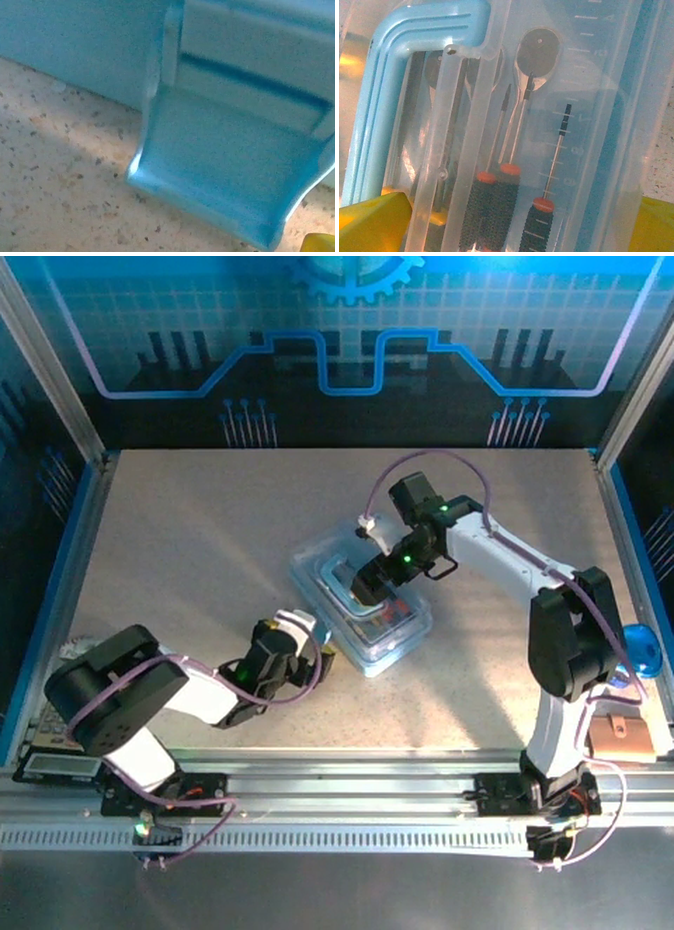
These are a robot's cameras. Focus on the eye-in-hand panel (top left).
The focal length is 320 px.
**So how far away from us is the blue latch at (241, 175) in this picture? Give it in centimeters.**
Roughly 9 cm.

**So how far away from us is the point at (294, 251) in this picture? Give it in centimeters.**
Roughly 10 cm.

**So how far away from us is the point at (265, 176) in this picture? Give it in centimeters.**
Roughly 9 cm.

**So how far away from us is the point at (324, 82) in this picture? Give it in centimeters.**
Roughly 6 cm.

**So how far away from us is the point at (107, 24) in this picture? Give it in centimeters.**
Roughly 9 cm.

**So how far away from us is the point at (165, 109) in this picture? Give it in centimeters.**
Roughly 9 cm.

